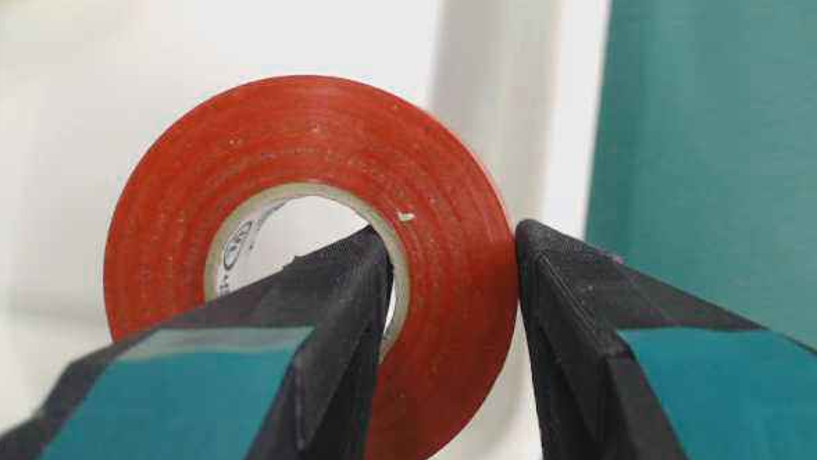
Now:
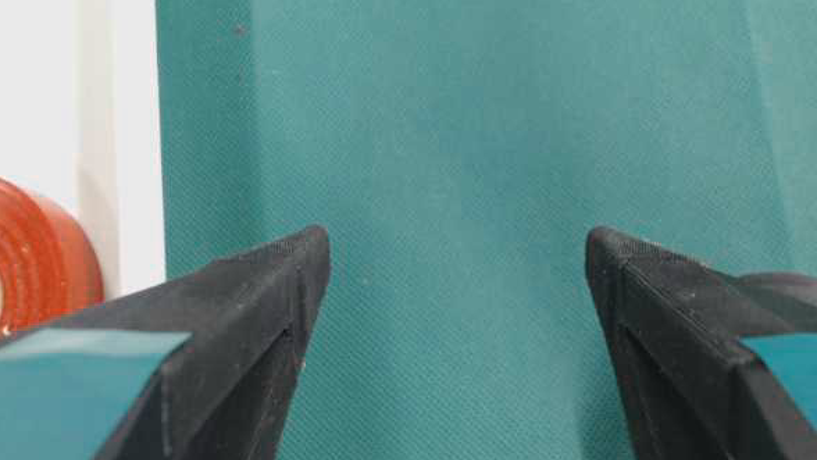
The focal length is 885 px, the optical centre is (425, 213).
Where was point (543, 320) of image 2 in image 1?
out of view
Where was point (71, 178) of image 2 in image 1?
[425, 89]
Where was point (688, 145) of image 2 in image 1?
out of view
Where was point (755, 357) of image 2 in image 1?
on the gripper
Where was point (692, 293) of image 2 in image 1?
on the gripper
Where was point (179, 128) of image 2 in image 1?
hidden
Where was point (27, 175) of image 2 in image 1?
[375, 74]
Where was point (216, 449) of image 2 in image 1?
on the gripper
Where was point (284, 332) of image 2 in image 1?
on the gripper
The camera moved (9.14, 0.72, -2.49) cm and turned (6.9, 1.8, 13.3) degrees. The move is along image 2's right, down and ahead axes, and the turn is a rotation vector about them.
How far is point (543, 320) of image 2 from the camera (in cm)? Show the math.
Same point in image 1: out of view, so can't triangulate
Estimated depth ≈ 23.5 cm
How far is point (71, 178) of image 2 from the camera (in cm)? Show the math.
Same point in image 1: (425, 89)
Lens distortion: small
With the camera's turn undone = (425, 89) rotated by (-6.9, -1.8, -13.3) degrees = (381, 202)
Shift in x = 381 − 71 = 310 px
Pixels from centre = 381 − 425 = -44 px
Depth = (focal length × move right − pixels from centre × move ahead) / shift = (885 × 9.14 − (-44) × (-2.49)) / 310 = (8088.9 − 109.56) / 310 = 7979.34 / 310 = 25.7 cm
